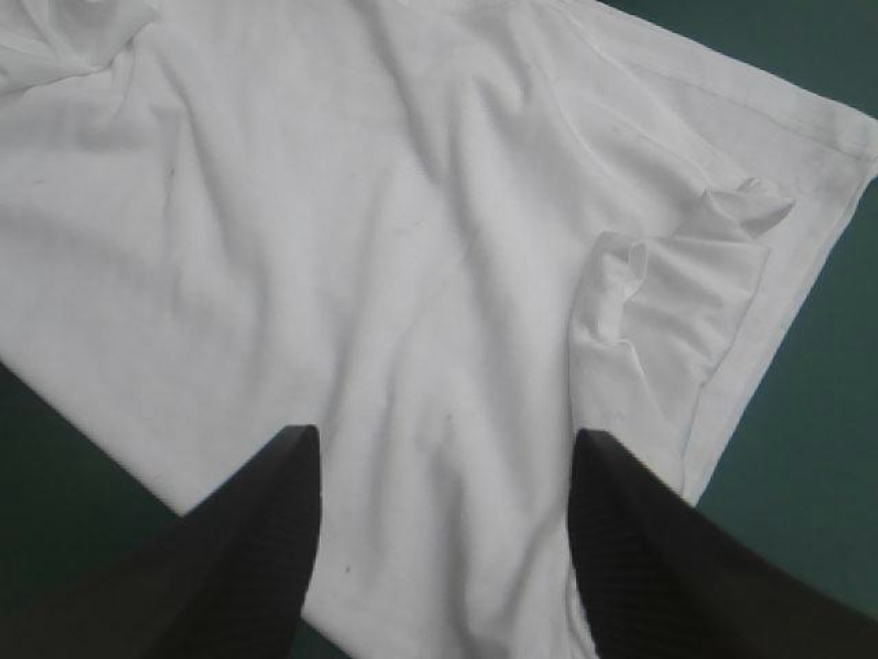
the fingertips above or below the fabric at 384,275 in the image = below
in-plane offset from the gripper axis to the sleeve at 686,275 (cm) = right: 11.5, down: 3.0
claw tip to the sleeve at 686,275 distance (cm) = 23.3
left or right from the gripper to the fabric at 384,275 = left
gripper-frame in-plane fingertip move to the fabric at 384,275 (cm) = left: 2.8, down: 3.5
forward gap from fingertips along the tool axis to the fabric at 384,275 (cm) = 21.5
